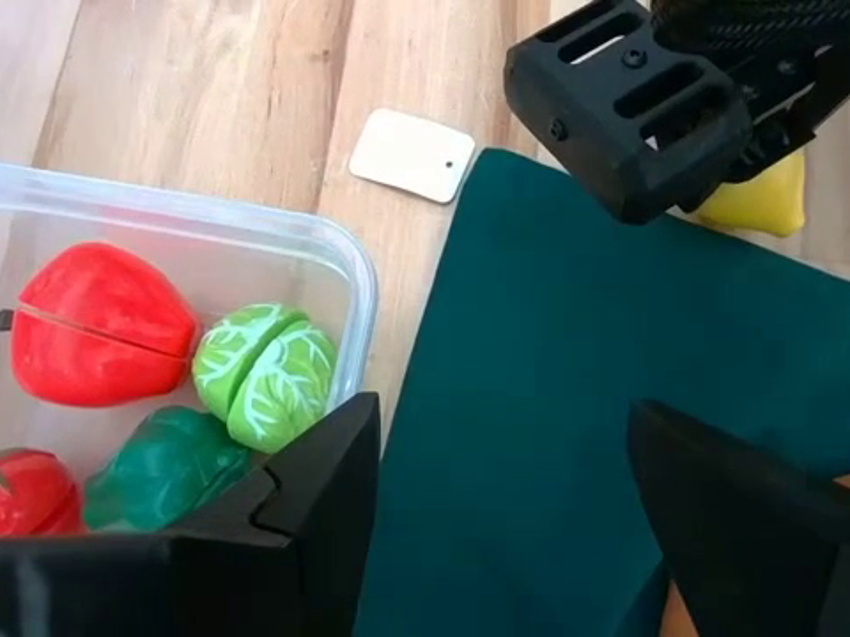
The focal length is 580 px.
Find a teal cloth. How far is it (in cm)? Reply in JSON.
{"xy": [594, 315], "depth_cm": 23.2}
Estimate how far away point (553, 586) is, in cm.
20.7
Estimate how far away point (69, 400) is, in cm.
19.9
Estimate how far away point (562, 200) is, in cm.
24.5
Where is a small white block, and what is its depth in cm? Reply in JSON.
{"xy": [411, 156], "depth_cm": 25.7}
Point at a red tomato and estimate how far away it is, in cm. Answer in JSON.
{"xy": [7, 494], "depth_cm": 18.6}
